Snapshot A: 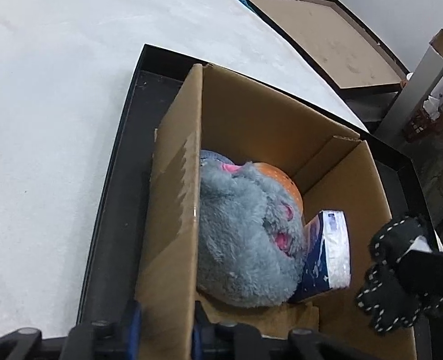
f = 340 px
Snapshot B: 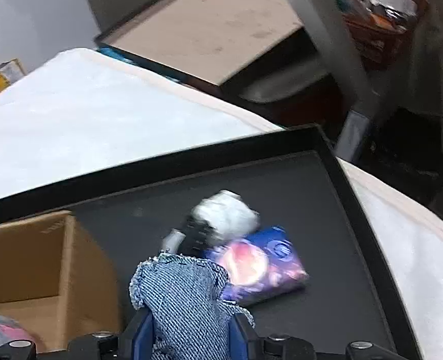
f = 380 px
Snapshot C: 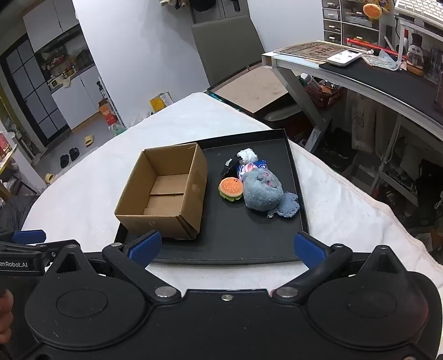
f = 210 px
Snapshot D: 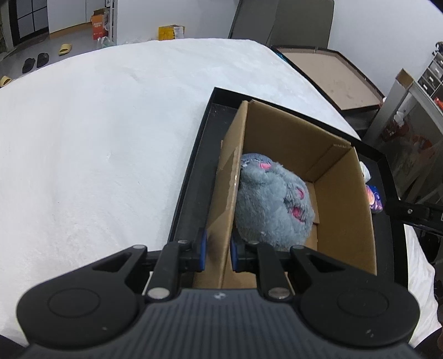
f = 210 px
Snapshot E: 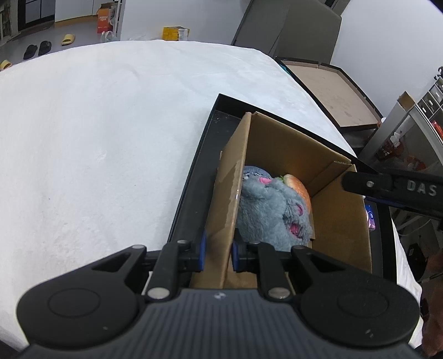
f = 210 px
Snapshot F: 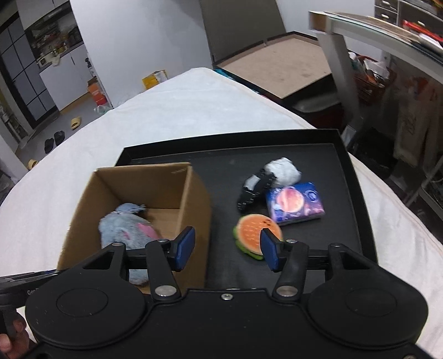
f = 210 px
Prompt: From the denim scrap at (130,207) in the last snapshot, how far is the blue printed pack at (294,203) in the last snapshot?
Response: around 21.5 centimetres

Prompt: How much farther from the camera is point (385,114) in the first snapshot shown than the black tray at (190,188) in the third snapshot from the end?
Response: 43.9 centimetres

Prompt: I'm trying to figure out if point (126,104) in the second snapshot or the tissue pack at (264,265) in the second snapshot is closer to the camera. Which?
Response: the tissue pack at (264,265) in the second snapshot

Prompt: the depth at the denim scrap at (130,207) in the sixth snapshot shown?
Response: around 25.5 centimetres

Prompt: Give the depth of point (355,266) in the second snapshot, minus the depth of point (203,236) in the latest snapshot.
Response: 5.7 centimetres

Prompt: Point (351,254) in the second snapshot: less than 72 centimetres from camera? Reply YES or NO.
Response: YES

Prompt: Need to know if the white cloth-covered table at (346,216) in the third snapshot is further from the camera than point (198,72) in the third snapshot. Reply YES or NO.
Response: NO

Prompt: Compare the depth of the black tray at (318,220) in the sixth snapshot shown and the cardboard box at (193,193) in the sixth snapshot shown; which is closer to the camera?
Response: the cardboard box

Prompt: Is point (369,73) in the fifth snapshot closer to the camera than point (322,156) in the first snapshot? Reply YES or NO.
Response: NO

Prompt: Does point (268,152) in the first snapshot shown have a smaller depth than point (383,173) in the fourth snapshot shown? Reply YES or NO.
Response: YES

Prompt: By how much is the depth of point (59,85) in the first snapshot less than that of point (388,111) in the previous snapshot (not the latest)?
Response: 31.0 centimetres

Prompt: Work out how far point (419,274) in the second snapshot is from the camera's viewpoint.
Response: around 26.3 centimetres

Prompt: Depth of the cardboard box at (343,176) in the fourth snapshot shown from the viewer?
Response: around 21.7 centimetres

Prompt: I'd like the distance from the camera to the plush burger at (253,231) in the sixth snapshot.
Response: around 23.0 centimetres

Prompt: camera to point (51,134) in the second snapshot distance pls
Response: around 47.4 centimetres

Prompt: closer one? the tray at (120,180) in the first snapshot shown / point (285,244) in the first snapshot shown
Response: point (285,244) in the first snapshot shown

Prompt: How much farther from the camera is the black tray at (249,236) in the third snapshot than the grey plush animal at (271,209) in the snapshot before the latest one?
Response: 21.0 centimetres

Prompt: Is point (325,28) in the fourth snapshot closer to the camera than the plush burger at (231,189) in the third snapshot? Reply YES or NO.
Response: NO

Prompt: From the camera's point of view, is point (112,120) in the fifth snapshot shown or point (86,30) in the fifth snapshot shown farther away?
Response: point (86,30) in the fifth snapshot shown

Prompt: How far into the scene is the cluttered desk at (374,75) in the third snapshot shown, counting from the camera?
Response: around 29.5 centimetres

